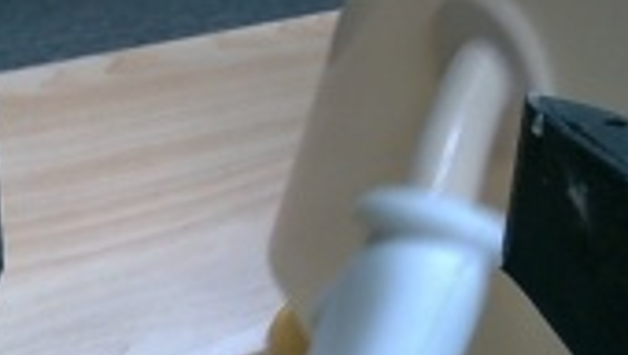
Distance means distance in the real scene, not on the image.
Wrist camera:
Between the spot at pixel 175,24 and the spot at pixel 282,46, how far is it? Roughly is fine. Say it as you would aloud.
Ninety-six centimetres.
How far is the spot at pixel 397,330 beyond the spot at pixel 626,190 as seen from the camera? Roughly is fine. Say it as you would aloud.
Six centimetres.
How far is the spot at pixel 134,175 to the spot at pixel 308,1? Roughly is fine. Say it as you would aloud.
One hundred twenty-one centimetres.
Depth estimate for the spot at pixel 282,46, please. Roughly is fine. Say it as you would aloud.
Fifty centimetres.
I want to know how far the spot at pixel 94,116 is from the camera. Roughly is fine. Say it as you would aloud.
Forty-two centimetres.
